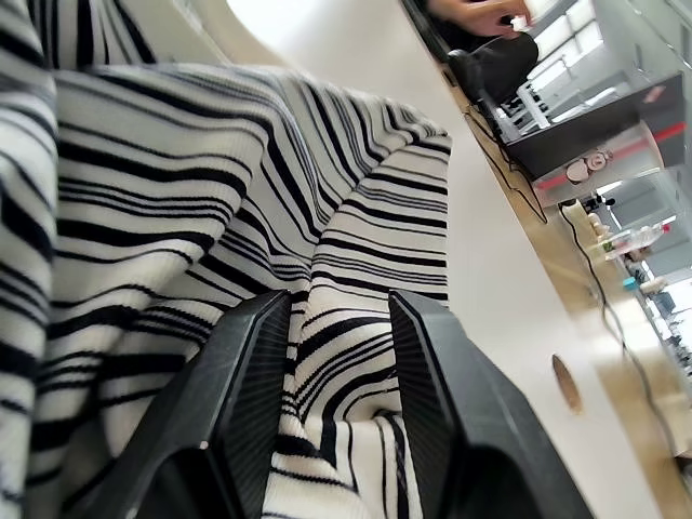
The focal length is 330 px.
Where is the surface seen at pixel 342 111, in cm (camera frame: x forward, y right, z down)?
(13.9, -0.1, -7.0)

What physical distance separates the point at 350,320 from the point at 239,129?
0.228 ft

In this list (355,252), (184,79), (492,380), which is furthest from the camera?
(355,252)

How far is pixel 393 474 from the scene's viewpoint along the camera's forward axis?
98 mm

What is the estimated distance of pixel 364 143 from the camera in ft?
0.489

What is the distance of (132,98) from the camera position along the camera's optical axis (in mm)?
78

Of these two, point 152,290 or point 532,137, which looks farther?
point 532,137

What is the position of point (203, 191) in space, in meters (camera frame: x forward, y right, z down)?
(0.085, -0.037, -0.022)

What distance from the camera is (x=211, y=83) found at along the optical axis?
0.086m

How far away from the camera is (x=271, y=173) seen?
0.357 ft

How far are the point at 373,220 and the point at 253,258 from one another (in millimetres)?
68

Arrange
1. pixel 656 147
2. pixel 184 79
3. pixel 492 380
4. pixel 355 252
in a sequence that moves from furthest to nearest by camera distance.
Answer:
1. pixel 656 147
2. pixel 355 252
3. pixel 184 79
4. pixel 492 380

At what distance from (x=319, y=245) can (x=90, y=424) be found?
0.298ft

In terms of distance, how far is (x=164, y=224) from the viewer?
0.079 metres

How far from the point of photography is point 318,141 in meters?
0.135

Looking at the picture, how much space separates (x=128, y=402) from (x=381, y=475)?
70 mm

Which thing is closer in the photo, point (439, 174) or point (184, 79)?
point (184, 79)

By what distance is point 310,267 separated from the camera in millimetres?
126

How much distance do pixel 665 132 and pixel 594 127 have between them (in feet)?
0.366

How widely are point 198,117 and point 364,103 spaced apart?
85mm

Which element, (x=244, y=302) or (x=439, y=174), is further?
(x=439, y=174)

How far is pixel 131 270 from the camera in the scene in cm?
7.1

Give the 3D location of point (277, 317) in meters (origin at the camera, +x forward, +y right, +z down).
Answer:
(0.080, -0.017, 0.010)
